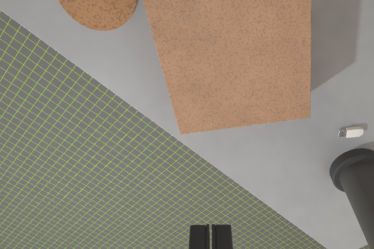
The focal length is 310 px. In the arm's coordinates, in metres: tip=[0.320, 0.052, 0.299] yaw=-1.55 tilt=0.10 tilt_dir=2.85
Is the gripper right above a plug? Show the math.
Plug: pixel (351, 132)
Going straight down, the gripper lands at: (215, 13)
Offset right in the picture ≈ 0.217 m
Offset up in the picture ≈ -0.196 m
Picture right, in the arm's axes = (cos(yaw), sin(yaw)) = (cos(-1.55), sin(-1.55)) = (0.021, -1.000)
Picture up, in the arm's axes = (-sin(yaw), cos(yaw)) = (1.000, 0.021)
Move = offset right × picture right + offset up × picture up = 0.217 × (0.021, -1.000) + (-0.196) × (1.000, 0.021) = (-0.191, -0.221) m
New position = tip + move = (0.320, 0.052) + (-0.191, -0.221) = (0.129, -0.169) m
Distance to move = √((-0.191)² + (-0.221)²) = 0.292 m
Lined up (within 0.02 m)? 0.292 ≥ 0.02, so no
